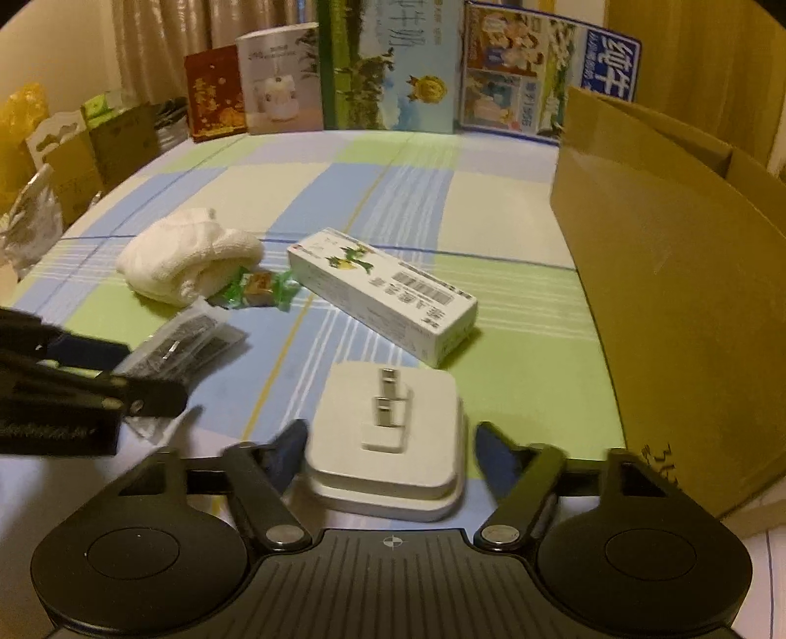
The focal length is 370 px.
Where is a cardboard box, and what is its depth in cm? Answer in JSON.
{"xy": [402, 303], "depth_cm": 19.3}
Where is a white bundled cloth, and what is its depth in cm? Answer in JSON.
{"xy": [184, 258], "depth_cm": 20.1}
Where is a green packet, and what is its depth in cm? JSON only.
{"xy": [260, 287], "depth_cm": 22.5}
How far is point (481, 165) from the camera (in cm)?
40.4
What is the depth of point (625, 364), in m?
0.17
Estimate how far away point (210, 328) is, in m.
0.19
